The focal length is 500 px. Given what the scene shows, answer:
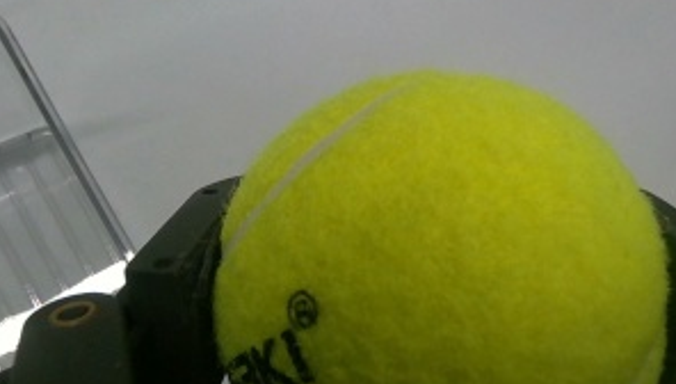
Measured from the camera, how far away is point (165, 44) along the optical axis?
23.3 centimetres

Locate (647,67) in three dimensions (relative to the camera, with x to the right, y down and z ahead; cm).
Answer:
(19.2, -7.7, 29.7)

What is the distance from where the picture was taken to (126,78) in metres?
0.23

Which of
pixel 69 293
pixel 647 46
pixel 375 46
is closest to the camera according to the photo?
pixel 69 293

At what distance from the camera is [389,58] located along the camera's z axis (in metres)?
0.26

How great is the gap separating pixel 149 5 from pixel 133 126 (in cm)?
6.1

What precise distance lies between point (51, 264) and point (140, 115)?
0.07m

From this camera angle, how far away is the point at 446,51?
0.27 m

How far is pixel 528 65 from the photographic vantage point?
276 mm

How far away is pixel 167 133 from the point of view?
22.2cm

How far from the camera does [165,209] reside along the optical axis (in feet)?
0.70

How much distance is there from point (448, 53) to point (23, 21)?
0.657ft

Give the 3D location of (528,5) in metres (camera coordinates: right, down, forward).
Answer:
(0.113, -0.110, 0.288)

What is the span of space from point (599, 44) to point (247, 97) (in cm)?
21.3

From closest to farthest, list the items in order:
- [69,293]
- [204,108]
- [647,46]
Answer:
[69,293], [204,108], [647,46]

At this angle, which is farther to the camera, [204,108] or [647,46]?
[647,46]

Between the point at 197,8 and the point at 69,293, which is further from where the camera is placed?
the point at 197,8

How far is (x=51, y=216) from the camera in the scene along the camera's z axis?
0.656 ft

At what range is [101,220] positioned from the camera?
20.5cm

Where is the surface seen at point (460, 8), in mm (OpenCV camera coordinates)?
(69, -103, 276)

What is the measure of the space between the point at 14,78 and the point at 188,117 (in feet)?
0.23

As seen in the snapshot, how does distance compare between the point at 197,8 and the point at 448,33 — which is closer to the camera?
the point at 197,8

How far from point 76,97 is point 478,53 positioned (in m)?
0.20
